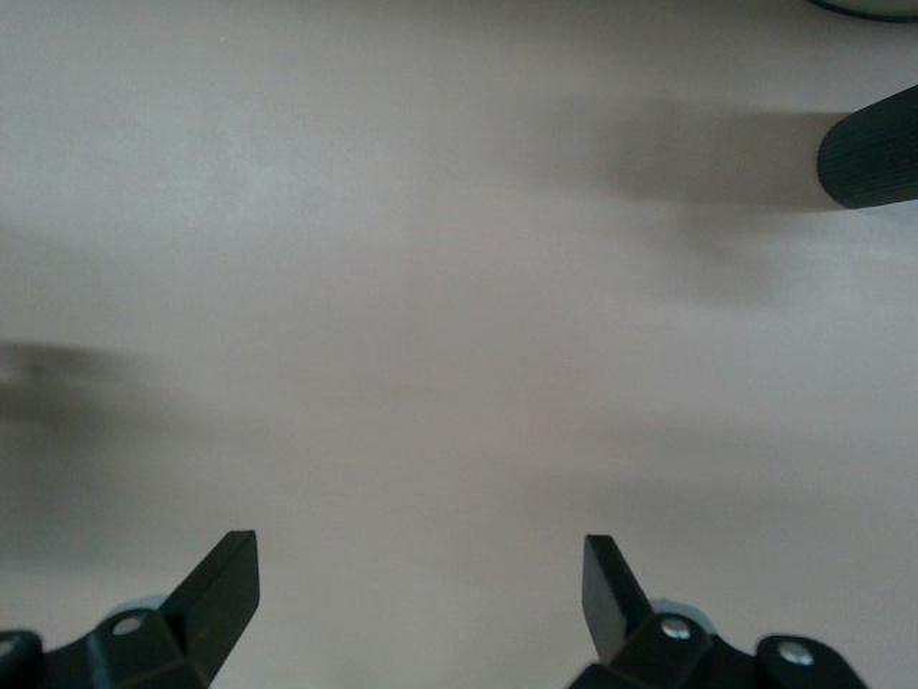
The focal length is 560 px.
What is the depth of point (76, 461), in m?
0.62
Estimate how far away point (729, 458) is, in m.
0.60
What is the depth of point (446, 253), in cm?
57.7
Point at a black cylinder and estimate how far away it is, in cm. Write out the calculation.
Position in the image: (868, 154)
Edge pixels: (867, 108), (867, 205)
Apparent size = 205 − 108 = 97 px
Real size ≈ 8.7 cm
Distance = focal length × real size ÷ apparent size = 560 × 8.7 ÷ 97 = 50.2 cm
